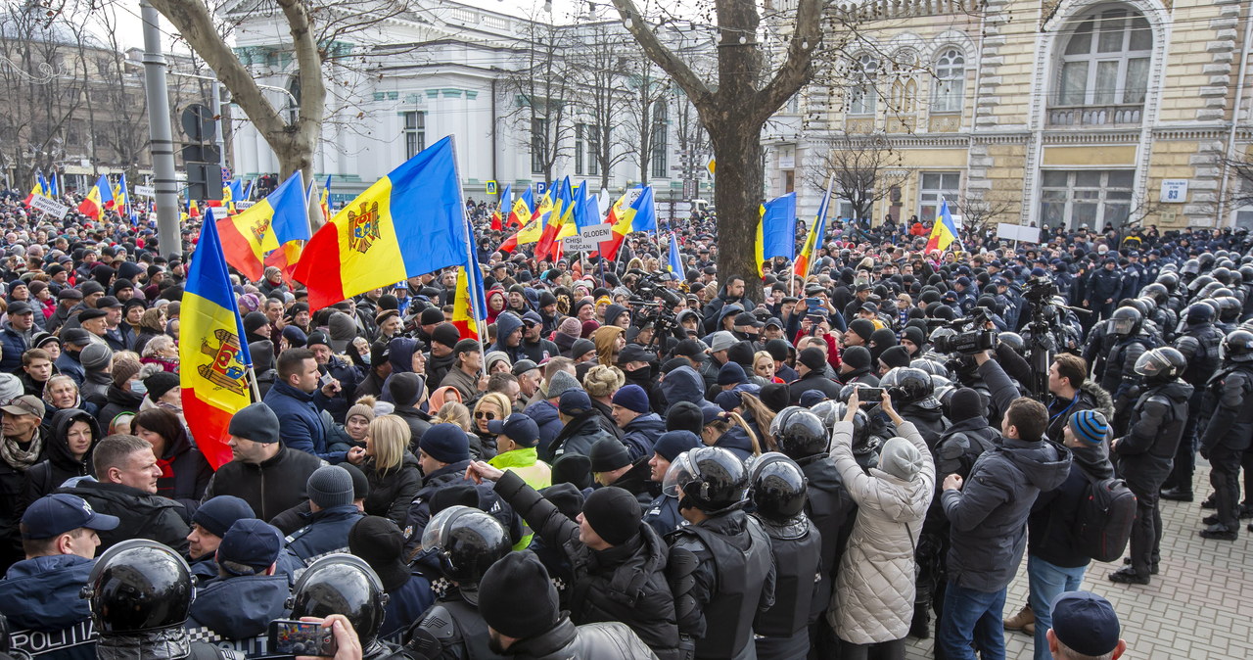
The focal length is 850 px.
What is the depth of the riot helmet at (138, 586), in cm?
242.8
